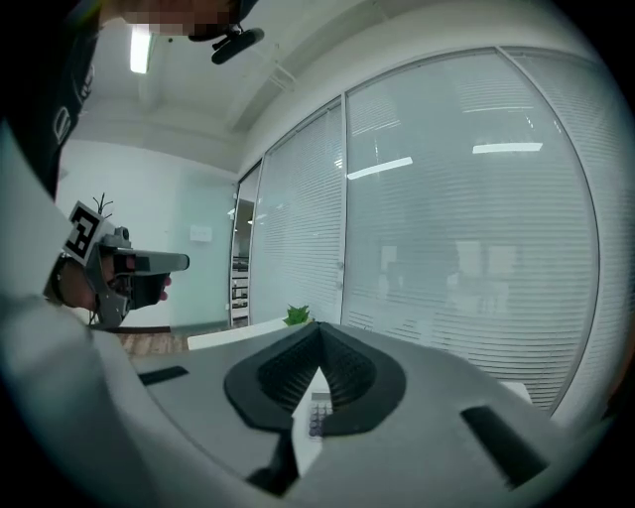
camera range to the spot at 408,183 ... 0.531 metres
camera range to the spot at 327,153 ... 0.851 metres
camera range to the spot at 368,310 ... 0.619 metres
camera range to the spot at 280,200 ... 1.182 metres
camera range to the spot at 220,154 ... 2.040 metres
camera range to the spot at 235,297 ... 2.347 metres
